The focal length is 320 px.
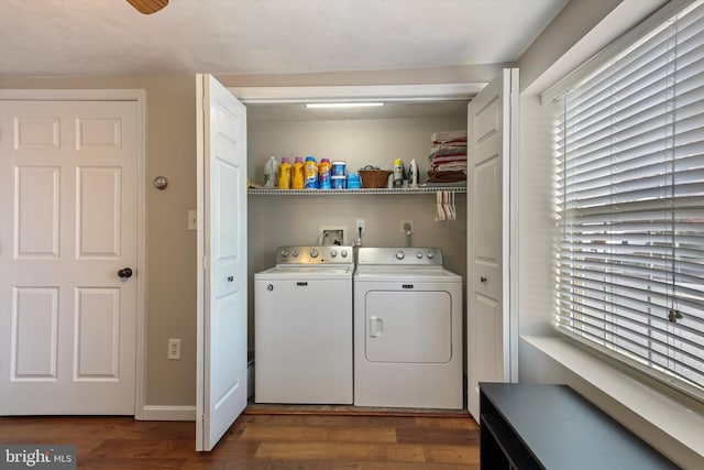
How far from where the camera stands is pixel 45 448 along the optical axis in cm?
169

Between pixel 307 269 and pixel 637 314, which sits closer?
pixel 637 314

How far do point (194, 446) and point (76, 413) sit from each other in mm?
890

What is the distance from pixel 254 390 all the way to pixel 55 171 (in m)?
1.89

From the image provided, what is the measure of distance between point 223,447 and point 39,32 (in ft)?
7.54

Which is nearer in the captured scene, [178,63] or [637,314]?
[637,314]

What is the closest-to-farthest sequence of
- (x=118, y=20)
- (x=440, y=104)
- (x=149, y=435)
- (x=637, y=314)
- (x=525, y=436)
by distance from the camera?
(x=525, y=436) → (x=637, y=314) → (x=118, y=20) → (x=149, y=435) → (x=440, y=104)

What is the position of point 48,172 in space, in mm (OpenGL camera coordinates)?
(-1887, 390, -1966)

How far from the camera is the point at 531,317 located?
1701mm

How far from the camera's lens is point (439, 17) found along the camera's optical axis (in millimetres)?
1450

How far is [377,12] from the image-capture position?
1.42 m

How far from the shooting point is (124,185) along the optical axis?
1969 millimetres

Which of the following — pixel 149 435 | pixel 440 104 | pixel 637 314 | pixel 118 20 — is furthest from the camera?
pixel 440 104

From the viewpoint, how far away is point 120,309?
1962 millimetres

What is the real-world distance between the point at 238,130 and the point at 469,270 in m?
1.66

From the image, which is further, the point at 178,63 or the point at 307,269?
the point at 307,269

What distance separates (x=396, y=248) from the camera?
2.46 metres

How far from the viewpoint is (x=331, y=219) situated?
2602mm

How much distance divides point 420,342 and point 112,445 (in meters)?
1.81

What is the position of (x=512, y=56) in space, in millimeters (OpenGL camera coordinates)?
(915, 1018, -1804)

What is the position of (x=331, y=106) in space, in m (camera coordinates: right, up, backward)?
(-0.15, 0.93, -2.27)

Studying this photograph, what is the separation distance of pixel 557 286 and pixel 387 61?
1.57 meters

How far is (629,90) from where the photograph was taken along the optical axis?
121 cm
